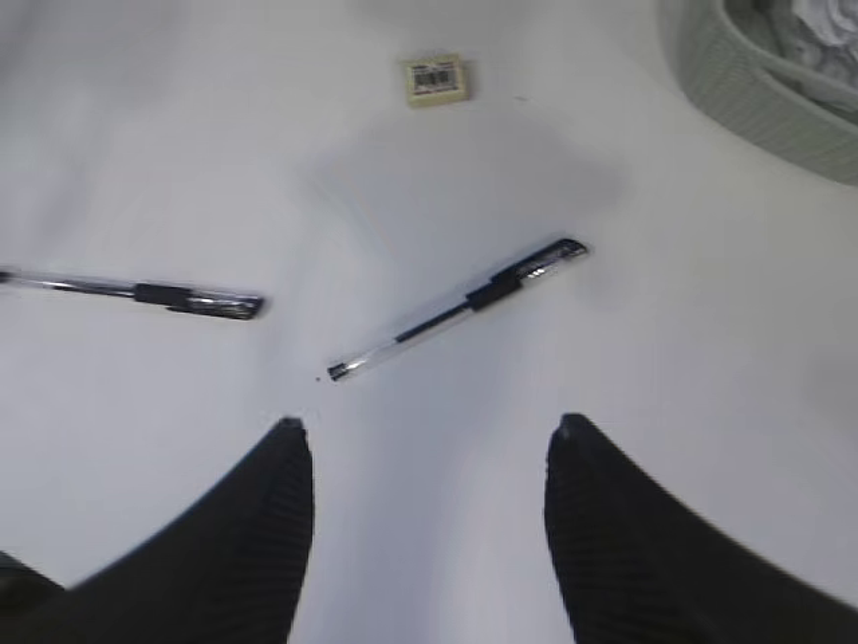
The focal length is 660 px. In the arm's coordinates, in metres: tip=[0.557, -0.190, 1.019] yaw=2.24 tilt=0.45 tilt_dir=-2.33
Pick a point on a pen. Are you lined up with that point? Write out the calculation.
Pen: at (457, 310)
Spot straight below the gripper: (446, 354)
Offset right in the picture ≈ 0.006 m
Offset up in the picture ≈ 0.023 m
Picture right, in the arm's axes = (cos(yaw), sin(yaw)) = (cos(2.24), sin(2.24)) = (-0.620, 0.784)
Picture up, in the arm's axes = (-sin(yaw), cos(yaw)) = (-0.784, -0.620)
Move = offset right · picture right + offset up · picture up = 0.006 · (-0.620, 0.784) + 0.023 · (-0.784, -0.620) = (-0.022, -0.010) m
Target = tip + move = (0.557, -0.190) + (-0.022, -0.010) = (0.535, -0.200) m
Distance to move = √((-0.022)² + (-0.010)²) = 0.024 m
Lined up (within 0.02 m)? 0.024 ≥ 0.02, so no
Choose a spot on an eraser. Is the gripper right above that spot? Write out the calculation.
Eraser: at (439, 77)
Spot straight below the gripper: (446, 354)
Offset right in the picture ≈ -0.003 m
Offset up in the picture ≈ 0.149 m
Picture right, in the arm's axes = (cos(yaw), sin(yaw)) = (cos(2.24), sin(2.24)) = (-0.620, 0.784)
Picture up, in the arm's axes = (-sin(yaw), cos(yaw)) = (-0.784, -0.620)
Move = offset right · picture right + offset up · picture up = -0.003 · (-0.620, 0.784) + 0.149 · (-0.784, -0.620) = (-0.115, -0.095) m
Target = tip + move = (0.557, -0.190) + (-0.115, -0.095) = (0.442, -0.285) m
Distance to move = √((-0.115)² + (-0.095)²) = 0.149 m
Lined up (within 0.02 m)? 0.149 ≥ 0.02, so no
